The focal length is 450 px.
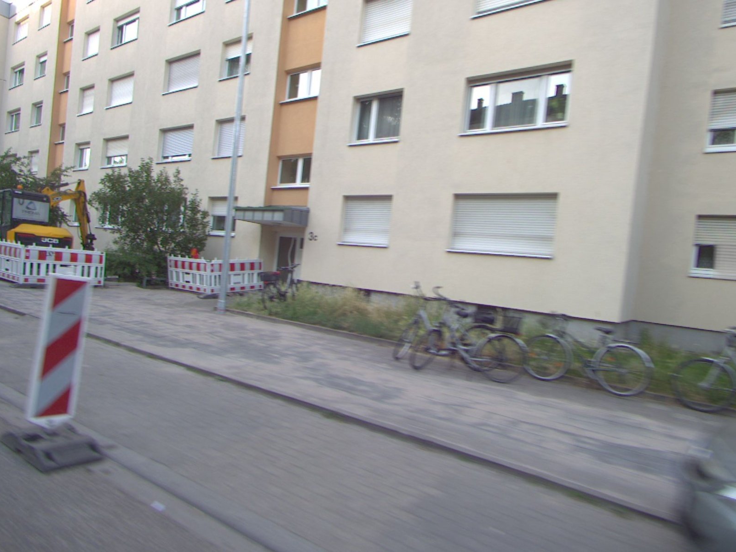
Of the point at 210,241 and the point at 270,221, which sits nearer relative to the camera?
the point at 270,221

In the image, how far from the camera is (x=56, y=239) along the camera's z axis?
13.7 m

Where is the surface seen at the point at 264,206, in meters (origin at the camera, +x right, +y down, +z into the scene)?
(-3.48, -2.25, 15.25)

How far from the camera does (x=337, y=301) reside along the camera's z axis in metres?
10.7

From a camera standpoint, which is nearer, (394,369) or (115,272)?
(394,369)

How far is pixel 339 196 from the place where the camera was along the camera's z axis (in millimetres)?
13367

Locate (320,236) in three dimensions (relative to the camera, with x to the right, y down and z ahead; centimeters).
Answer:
(-142, -115, 1369)

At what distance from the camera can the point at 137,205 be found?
572 inches

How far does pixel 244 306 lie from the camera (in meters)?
11.4

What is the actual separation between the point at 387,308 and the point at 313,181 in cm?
542

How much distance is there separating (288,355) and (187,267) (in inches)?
335

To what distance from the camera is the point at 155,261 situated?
15.0m

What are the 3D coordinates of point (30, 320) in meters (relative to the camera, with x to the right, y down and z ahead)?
(-6.00, 0.77, 8.04)

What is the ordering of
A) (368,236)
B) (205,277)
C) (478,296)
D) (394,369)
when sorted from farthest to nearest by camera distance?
(205,277) → (368,236) → (478,296) → (394,369)

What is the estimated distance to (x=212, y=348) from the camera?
23.1 feet

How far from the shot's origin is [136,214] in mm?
14454

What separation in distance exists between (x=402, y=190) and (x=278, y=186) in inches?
209

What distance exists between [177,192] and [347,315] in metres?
9.16

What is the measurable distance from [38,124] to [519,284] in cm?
3074

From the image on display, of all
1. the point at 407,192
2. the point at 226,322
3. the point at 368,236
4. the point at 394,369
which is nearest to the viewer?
the point at 394,369

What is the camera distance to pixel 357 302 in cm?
1114

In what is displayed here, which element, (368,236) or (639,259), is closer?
(639,259)

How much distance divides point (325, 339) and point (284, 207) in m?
7.36
